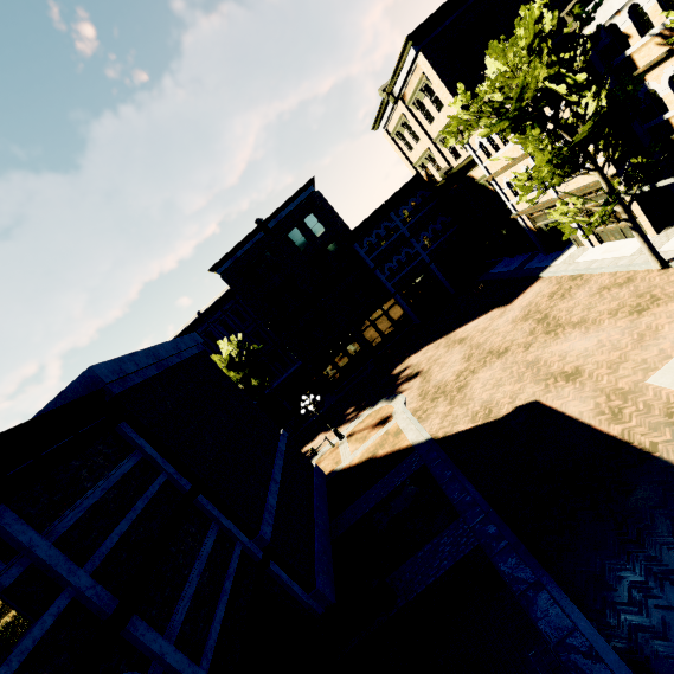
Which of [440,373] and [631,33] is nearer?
[631,33]

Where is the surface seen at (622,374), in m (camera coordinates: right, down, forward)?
(8.86, 1.20, 11.51)

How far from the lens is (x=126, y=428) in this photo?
32.4ft

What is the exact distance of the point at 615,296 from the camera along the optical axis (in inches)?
601

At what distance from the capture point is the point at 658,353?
1120cm

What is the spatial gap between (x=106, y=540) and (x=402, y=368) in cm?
2164

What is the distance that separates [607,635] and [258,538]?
8858 millimetres

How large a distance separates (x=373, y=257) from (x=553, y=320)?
58.8ft

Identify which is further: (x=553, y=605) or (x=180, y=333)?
(x=180, y=333)

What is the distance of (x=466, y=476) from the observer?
1275 centimetres

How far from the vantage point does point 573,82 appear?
11.4 m

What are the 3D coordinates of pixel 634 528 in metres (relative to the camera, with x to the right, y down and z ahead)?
(6.30, 4.07, 7.71)

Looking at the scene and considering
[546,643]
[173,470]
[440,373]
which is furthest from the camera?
[440,373]

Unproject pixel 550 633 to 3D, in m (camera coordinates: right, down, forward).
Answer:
(4.20, 5.82, 7.10)

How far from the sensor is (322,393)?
3552 cm

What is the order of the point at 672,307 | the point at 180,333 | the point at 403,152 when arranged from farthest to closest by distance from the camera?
the point at 180,333 > the point at 403,152 > the point at 672,307

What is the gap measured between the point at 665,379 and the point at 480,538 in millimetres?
6730

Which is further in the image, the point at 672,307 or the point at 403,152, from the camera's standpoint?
the point at 403,152

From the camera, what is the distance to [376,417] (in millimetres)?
22663

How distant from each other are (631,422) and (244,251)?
29.0m

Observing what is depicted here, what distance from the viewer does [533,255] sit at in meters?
26.1

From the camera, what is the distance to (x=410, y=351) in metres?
28.7

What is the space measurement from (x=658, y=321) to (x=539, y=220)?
12.6 meters
